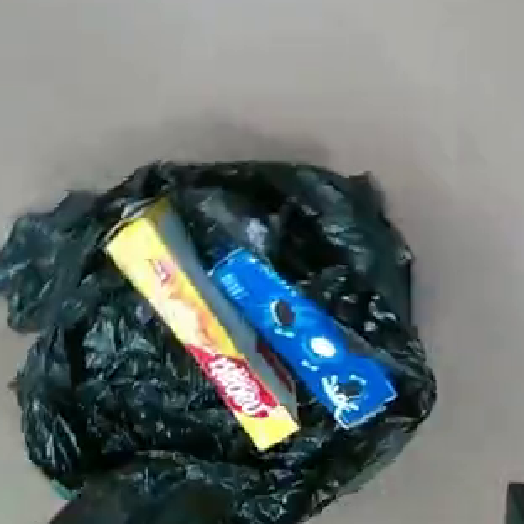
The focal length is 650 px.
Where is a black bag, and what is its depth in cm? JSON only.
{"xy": [120, 405], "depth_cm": 58.2}
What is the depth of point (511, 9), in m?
0.498
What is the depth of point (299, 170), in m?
0.466
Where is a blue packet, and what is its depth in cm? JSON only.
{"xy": [346, 382], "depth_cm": 52.7}
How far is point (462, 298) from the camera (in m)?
0.576
